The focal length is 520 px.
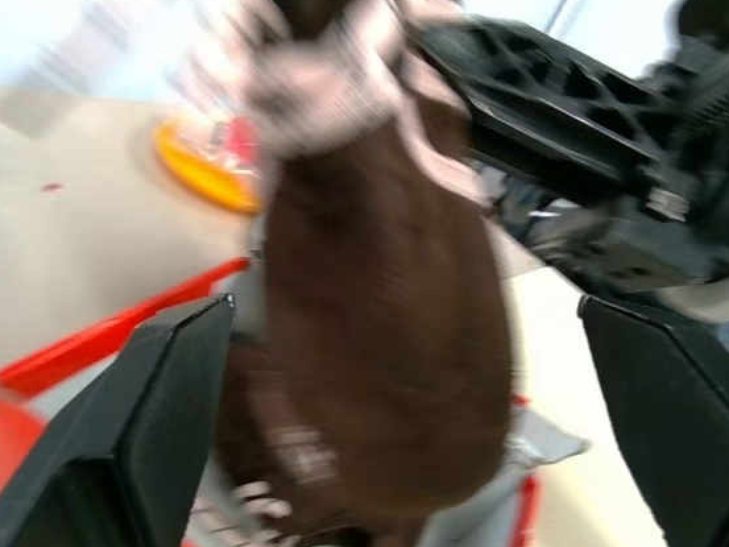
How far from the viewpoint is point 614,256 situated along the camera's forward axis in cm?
13.4

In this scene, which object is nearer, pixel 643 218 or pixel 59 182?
pixel 643 218

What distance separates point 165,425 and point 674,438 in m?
0.072

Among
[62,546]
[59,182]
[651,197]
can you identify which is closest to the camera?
[62,546]

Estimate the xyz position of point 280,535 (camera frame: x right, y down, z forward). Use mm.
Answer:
(-37, 116, 225)

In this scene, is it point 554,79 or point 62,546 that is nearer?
point 62,546

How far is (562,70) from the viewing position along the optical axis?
0.127m

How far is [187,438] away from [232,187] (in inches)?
16.81

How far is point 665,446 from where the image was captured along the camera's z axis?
0.249 ft

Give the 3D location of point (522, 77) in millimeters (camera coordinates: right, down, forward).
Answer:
(37, -46, 123)

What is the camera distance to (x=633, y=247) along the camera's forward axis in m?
0.127

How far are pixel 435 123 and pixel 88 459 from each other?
9.3 centimetres

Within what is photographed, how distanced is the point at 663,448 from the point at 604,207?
7.3cm

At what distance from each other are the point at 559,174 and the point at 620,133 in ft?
0.055

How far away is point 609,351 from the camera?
3.71 inches

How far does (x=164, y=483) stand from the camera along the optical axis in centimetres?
6.8

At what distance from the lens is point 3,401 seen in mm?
183

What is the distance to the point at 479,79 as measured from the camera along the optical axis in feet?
0.401

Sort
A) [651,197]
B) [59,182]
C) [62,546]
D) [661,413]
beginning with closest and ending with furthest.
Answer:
[62,546] → [661,413] → [651,197] → [59,182]

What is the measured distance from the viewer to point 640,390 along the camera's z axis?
0.083m

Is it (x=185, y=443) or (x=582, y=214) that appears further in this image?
(x=582, y=214)

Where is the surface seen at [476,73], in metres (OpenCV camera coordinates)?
(0.026, -0.047, 0.123)
